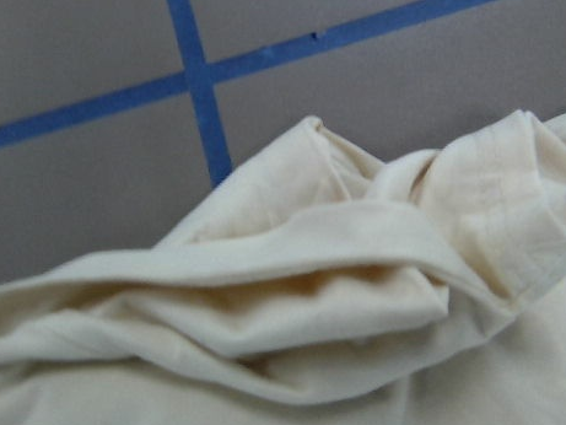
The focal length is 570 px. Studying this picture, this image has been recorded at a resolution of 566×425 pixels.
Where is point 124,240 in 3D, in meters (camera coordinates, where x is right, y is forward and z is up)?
(-0.064, 0.235, -0.011)

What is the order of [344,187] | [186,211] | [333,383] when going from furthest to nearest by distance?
[186,211], [344,187], [333,383]

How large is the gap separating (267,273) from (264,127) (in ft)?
0.23

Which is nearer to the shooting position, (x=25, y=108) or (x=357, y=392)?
(x=357, y=392)

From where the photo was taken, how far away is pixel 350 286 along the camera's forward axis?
0.624ft

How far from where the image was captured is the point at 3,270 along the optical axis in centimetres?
24.0

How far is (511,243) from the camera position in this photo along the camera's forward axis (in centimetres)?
19.1

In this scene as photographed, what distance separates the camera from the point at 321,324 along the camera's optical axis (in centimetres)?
18.8

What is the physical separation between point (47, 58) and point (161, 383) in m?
0.15

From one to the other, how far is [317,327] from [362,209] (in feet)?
0.15

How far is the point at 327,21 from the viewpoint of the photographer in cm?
23.7

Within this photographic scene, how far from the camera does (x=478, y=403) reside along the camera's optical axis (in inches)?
8.23

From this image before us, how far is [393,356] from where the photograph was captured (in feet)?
0.63

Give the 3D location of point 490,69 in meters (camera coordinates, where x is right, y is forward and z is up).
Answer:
(0.084, 0.224, 0.058)

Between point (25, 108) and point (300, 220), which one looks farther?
point (25, 108)

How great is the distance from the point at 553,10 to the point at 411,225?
0.11 m

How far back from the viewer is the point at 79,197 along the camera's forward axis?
241 mm

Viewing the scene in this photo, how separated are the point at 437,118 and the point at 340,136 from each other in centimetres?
3.9

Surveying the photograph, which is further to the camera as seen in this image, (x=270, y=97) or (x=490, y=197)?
(x=270, y=97)

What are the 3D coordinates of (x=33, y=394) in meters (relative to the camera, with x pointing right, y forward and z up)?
(-0.086, 0.201, -0.063)

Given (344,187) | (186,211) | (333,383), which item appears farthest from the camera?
(186,211)

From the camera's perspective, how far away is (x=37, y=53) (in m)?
0.26

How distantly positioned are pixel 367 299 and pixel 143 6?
6.40 inches
